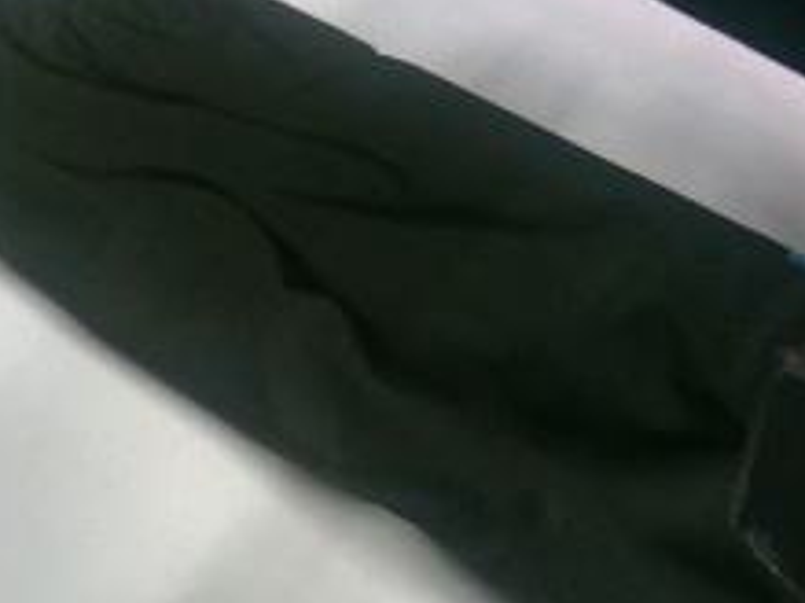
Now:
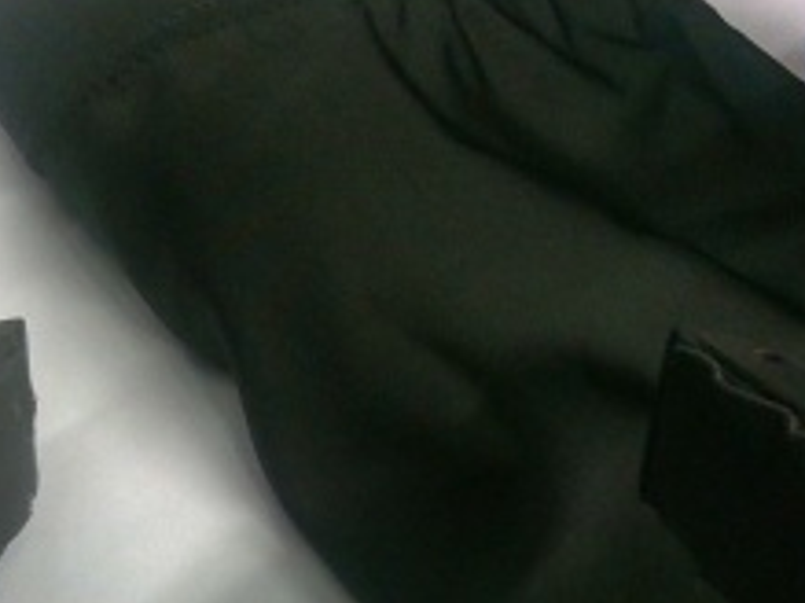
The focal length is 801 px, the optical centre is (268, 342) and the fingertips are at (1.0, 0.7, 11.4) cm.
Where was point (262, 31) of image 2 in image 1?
out of view
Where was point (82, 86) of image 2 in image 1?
out of view
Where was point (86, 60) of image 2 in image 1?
out of view
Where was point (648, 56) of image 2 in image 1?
[213, 24]
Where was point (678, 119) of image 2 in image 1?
[235, 52]
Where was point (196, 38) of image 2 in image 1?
out of view
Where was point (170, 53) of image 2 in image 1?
out of view
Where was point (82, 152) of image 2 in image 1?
out of view
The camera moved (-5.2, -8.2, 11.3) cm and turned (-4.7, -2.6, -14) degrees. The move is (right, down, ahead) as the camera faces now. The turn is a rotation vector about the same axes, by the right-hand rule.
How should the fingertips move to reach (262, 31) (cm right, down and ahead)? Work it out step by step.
In image 1: out of view, so can't triangulate
Estimated depth ≈ 14.4 cm
Right of the camera = (x − centre x) × depth ÷ focal length = (262 − 268) × 14.4 ÷ 801 = -0.1 cm
Down from the camera = (y − centre y) × depth ÷ focal length = (31 − 342) × 14.4 ÷ 801 = -5.6 cm
From the fingertips = (right, down, depth) − fingertips = (-0.1, -5.6, 14.4) − (1.0, 0.7, 11.4) = (-1.1, -6.3, 3.0) cm
Between the fingers? no
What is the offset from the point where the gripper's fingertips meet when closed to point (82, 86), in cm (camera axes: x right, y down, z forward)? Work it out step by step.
In image 1: out of view, so can't triangulate
Estimated depth ≈ 11.4 cm
Right of the camera = (x − centre x) × depth ÷ focal length = (82 − 268) × 11.4 ÷ 801 = -2.6 cm
Down from the camera = (y − centre y) × depth ÷ focal length = (86 − 342) × 11.4 ÷ 801 = -3.6 cm
From the fingertips = (right, down, depth) − fingertips = (-2.6, -3.6, 11.4) − (1.0, 0.7, 11.4) = (-3.6, -4.3, 0.0) cm
Between the fingers? no
